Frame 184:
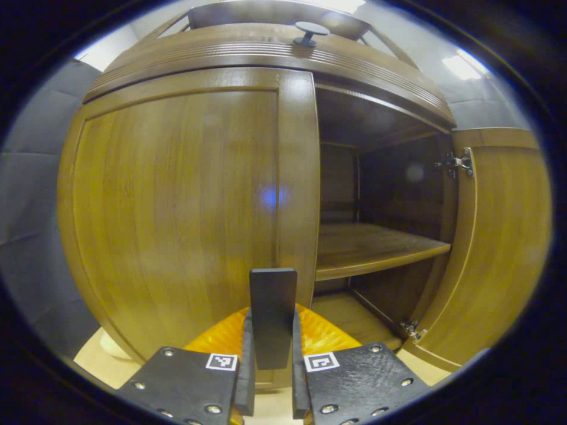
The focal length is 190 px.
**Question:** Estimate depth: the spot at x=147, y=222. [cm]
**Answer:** 16.6

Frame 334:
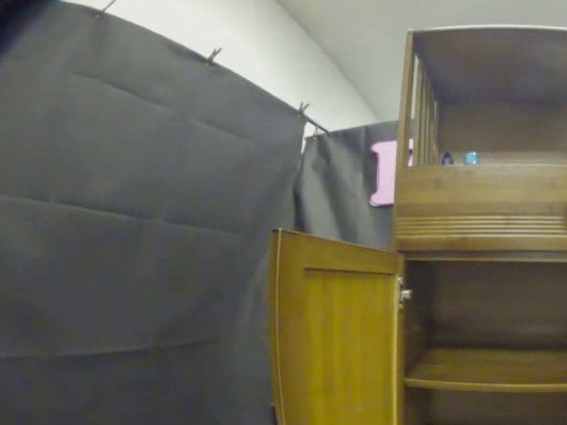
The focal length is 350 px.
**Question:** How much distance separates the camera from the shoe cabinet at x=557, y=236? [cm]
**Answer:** 35.2

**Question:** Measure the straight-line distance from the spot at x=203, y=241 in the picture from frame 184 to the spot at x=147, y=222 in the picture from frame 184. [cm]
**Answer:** 7.1

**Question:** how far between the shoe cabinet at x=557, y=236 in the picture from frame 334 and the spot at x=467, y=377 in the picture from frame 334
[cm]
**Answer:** 31.2

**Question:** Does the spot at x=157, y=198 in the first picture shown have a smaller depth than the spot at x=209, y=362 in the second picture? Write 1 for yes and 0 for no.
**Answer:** 1

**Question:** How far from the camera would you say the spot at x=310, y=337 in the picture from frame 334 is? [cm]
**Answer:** 33.4

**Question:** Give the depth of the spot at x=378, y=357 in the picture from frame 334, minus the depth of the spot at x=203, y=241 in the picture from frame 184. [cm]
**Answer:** 25.5

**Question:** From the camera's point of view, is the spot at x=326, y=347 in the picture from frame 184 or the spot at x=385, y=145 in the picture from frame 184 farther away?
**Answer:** spot at x=385, y=145 in the picture from frame 184

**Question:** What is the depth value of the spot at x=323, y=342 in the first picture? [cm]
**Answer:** 7.4

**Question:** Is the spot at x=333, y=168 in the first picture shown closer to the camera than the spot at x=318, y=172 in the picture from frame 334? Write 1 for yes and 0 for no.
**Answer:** 1

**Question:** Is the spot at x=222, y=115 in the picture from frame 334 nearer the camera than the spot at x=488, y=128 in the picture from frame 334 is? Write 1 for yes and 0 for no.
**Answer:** 0

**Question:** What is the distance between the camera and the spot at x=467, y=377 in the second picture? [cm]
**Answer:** 44.3

